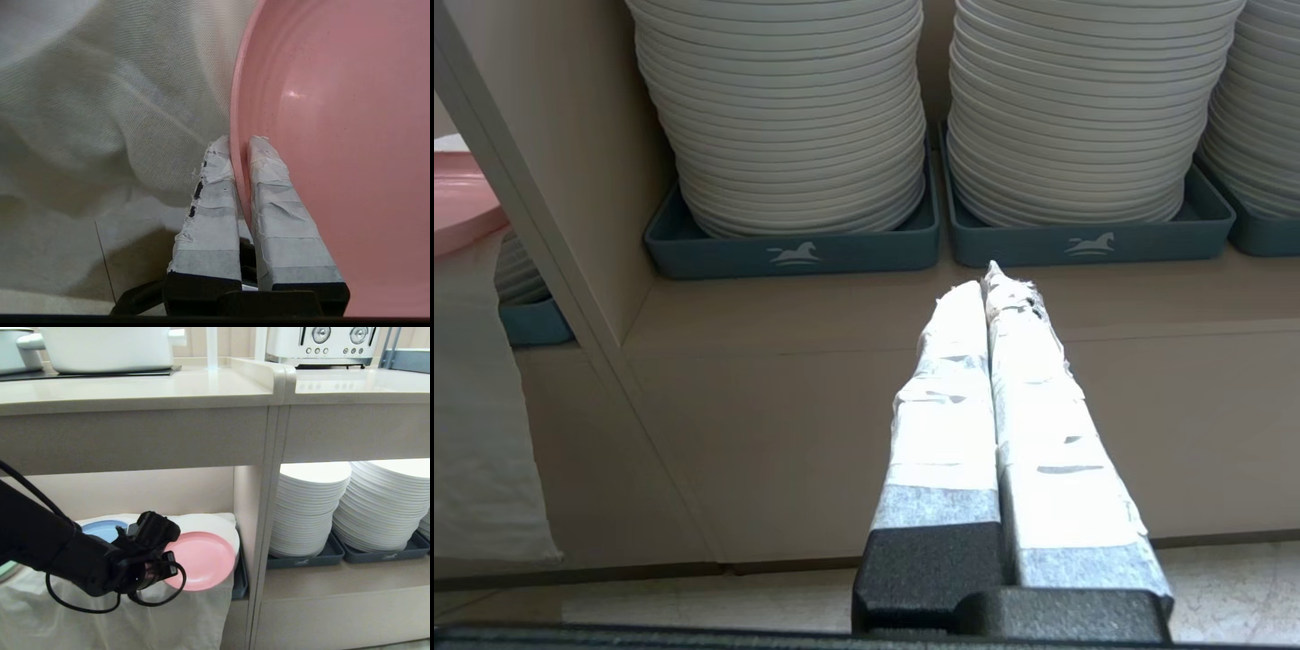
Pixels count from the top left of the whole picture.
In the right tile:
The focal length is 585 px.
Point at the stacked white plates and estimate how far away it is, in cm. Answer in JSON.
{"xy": [798, 116], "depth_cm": 44.1}
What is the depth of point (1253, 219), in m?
0.51
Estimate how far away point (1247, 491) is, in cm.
63.4
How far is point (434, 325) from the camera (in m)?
0.42
